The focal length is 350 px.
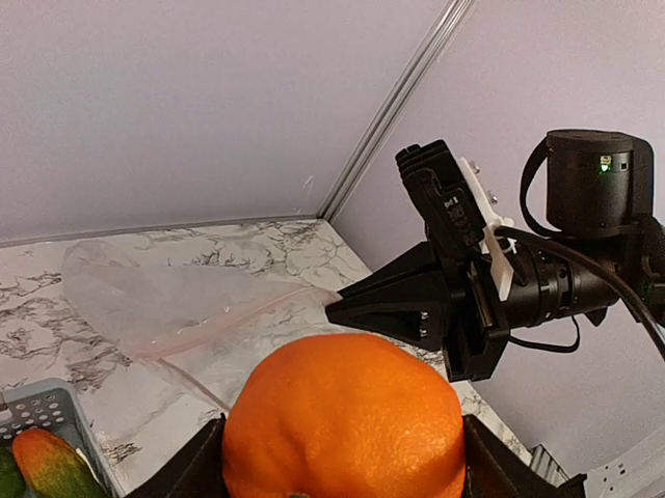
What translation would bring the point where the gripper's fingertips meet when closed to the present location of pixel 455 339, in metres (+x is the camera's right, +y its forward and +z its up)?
(0.072, 0.116, 0.000)

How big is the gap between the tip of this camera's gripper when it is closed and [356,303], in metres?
0.12

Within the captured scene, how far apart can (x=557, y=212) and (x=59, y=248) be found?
0.57 metres

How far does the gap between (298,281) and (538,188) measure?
461mm

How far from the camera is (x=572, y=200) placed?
0.572 feet

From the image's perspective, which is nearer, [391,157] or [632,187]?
[632,187]

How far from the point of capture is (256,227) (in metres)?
0.67

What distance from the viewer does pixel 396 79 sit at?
66.7 centimetres

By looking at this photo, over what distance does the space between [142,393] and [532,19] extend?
2.817 ft

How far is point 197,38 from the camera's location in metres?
0.37

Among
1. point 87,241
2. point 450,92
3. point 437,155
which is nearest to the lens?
point 437,155

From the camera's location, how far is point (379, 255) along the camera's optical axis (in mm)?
790

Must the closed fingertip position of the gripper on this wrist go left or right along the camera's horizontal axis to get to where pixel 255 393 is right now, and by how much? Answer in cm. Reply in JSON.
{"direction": "left", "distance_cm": 2.1}

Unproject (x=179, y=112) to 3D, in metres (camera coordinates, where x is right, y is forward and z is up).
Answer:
(-0.229, 0.439, 0.205)

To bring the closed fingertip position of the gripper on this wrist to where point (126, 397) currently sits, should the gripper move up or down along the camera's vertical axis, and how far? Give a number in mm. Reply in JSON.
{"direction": "down", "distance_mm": 102}

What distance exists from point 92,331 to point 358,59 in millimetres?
602

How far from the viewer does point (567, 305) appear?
0.19 meters

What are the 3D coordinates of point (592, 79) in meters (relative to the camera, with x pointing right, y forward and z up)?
(0.444, 0.449, 0.309)

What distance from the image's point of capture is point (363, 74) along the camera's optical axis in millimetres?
604

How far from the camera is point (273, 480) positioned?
0.06 metres

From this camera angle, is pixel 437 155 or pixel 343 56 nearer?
pixel 437 155

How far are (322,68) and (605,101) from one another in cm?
49.8

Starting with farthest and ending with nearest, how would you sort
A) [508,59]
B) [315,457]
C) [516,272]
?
[508,59] > [516,272] > [315,457]

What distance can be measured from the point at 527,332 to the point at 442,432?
62.9 cm

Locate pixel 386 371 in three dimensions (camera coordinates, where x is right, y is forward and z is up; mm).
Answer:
(11, 78, -27)

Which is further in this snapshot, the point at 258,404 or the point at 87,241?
the point at 87,241

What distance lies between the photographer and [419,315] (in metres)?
0.21
